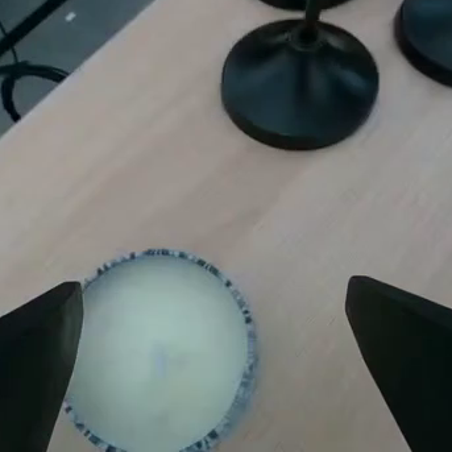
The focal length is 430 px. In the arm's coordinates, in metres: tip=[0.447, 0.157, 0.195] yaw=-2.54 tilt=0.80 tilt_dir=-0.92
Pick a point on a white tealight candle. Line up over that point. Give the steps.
White tealight candle: pixel (162, 349)
Spot straight below the gripper: (209, 330)
Error right in the picture ~ -0.014 m
Error up in the picture ~ -0.010 m
Picture right, in the arm's axes = (cos(yaw), sin(yaw)) = (cos(-2.54), sin(-2.54)) = (-0.824, -0.566)
Picture up, in the arm's axes = (-sin(yaw), cos(yaw)) = (0.566, -0.824)
Move = error right * picture right + error up * picture up = -0.014 * (-0.824, -0.566) + (-0.010) * (0.566, -0.824) = (0.006, 0.016) m
New position = tip + move = (0.447, 0.157) + (0.006, 0.016) = (0.453, 0.173) m
Distance to move = sqrt(0.006**2 + 0.016**2) = 0.017 m
Lined up before moving (within 0.02 m)? 0.017 < 0.02, so yes
